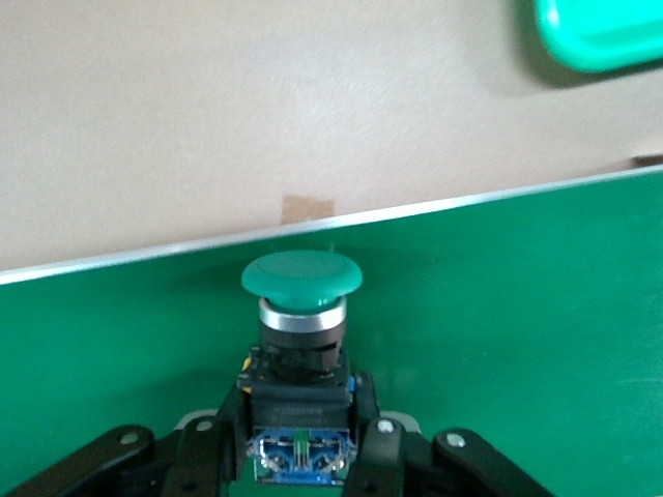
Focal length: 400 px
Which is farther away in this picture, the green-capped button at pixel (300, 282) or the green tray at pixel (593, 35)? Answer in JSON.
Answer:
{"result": "green tray"}
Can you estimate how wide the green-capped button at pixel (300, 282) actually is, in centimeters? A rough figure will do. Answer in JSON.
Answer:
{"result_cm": 4}
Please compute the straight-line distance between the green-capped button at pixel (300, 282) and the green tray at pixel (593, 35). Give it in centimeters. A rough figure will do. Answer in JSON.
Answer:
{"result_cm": 21}
